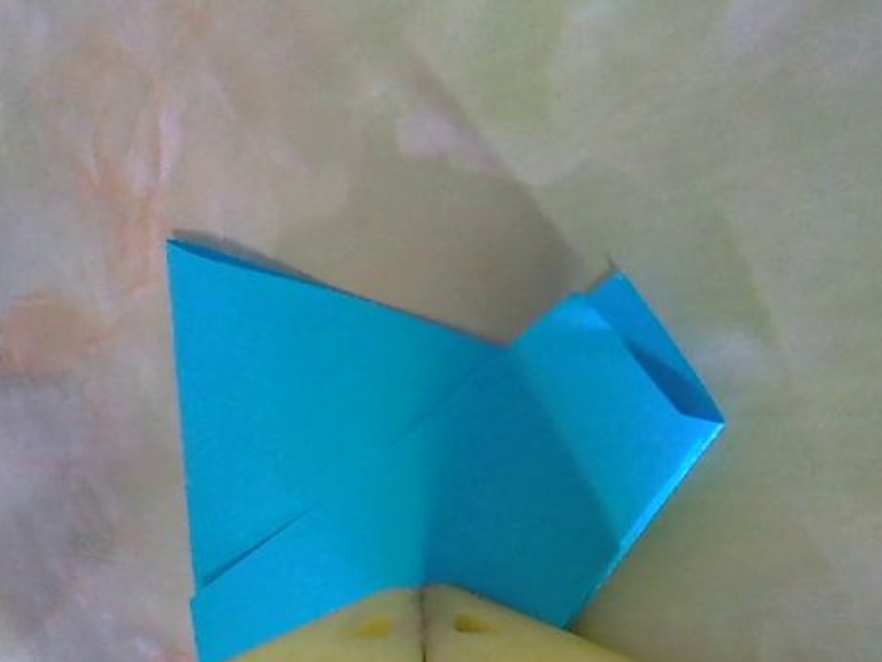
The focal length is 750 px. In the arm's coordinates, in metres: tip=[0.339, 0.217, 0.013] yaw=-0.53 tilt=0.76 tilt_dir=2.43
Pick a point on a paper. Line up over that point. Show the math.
Paper: at (372, 449)
Where the gripper would land: (437, 613)
Error right in the image ≈ -0.007 m
Error up in the image ≈ 0.022 m
Image right, in the arm's axes = (cos(yaw), sin(yaw)) = (cos(-0.53), sin(-0.53)) = (0.863, -0.506)
Image up, in the arm's axes = (-sin(yaw), cos(yaw)) = (0.506, 0.863)
Move = error right × image right + error up × image up = -0.007 × (0.863, -0.506) + 0.022 × (0.506, 0.863) = (0.005, 0.023) m
Target = tip + move = (0.339, 0.217) + (0.005, 0.023) = (0.344, 0.240) m
Length of the move = √(0.005² + 0.023²) = 0.024 m
Lined up to begin with (within 0.02 m)? 0.024 ≥ 0.02, so no
